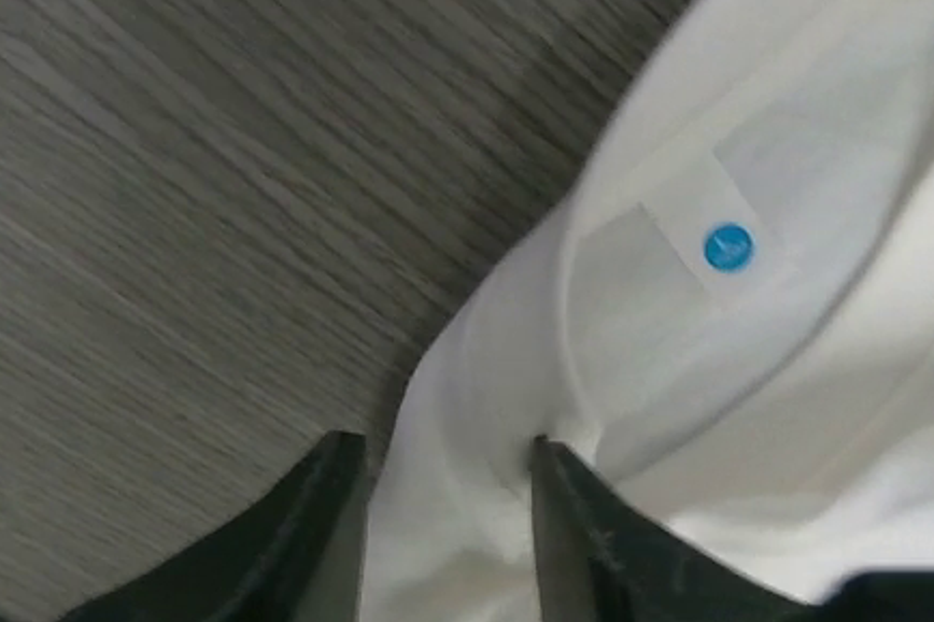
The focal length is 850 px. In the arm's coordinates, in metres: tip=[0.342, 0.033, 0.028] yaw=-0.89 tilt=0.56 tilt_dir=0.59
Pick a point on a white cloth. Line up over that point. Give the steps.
White cloth: pixel (904, 93)
Going straight down, the gripper lands at: (444, 445)
Error right in the image ≈ 0.081 m
Error up in the image ≈ 0.062 m
Image right, in the arm's axes = (cos(yaw), sin(yaw)) = (cos(-0.89), sin(-0.89)) = (0.629, -0.777)
Image up, in the arm's axes = (-sin(yaw), cos(yaw)) = (0.777, 0.629)
Move = error right × image right + error up × image up = 0.081 × (0.629, -0.777) + 0.062 × (0.777, 0.629) = (0.099, -0.024) m
Goal = tip + move = (0.342, 0.033) + (0.099, -0.024) = (0.441, 0.009) m
Length of the move = √(0.099² + (-0.024)²) = 0.102 m
Already lined up (within 0.02 m)? 0.102 ≥ 0.02, so no
